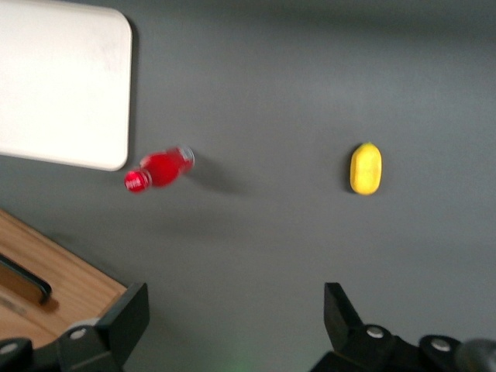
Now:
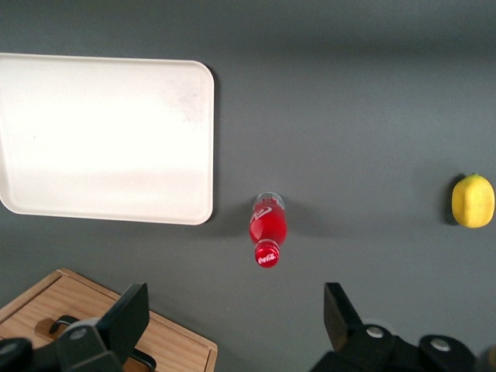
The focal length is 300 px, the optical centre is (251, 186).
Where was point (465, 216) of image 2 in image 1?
[355, 181]
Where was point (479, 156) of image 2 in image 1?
[377, 128]
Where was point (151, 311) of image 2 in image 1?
[66, 250]
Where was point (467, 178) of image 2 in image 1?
[361, 145]
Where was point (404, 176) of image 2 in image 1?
[308, 140]
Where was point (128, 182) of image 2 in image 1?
[51, 124]
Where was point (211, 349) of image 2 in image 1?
[119, 291]
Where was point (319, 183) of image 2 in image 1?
[228, 140]
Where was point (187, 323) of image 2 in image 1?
[103, 267]
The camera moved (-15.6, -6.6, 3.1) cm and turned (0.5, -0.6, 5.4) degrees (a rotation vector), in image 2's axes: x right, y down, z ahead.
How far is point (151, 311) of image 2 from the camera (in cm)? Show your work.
Same point in image 1: (66, 250)
Lens distortion: small
With the camera's turn undone = (66, 250) rotated by (-0.5, 0.6, -5.4) degrees = (77, 269)
Shift in x = 77 - 151 = -74 px
Pixels from centre = 77 - 251 = -174 px
Depth = (focal length * move right - pixels from centre * move ahead) / shift = (300 * (-15.6) - (-174) * 3.1) / (-74) = (-4680 - (-539.4)) / (-74) = -4140.6 / (-74) = 56.0 cm
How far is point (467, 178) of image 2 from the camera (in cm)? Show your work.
Same point in image 1: (361, 145)
Lens distortion: small
With the camera's turn undone = (361, 145) rotated by (-0.5, 0.6, -5.4) degrees = (360, 137)
Shift in x = 360 - 467 = -107 px
Pixels from centre = 360 - 251 = 109 px
Depth = (focal length * move right - pixels from centre * move ahead) / shift = (300 * (-15.6) - 109 * 3.1) / (-107) = (-4680 - 337.9) / (-107) = -5017.9 / (-107) = 46.9 cm
